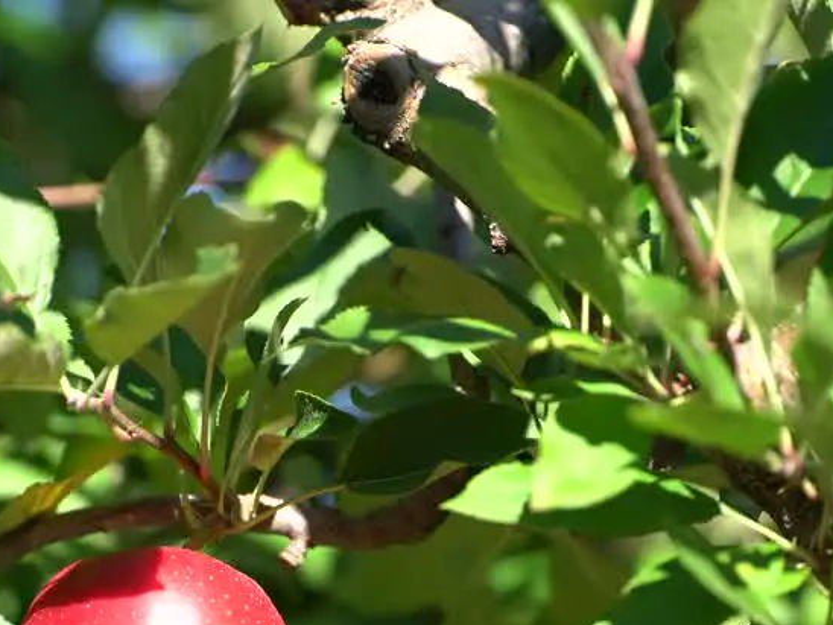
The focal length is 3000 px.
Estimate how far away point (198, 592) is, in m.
0.823
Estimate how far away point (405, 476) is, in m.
0.848
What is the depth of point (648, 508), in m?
0.762
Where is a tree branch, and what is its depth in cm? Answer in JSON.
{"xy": [654, 158], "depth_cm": 72.7}
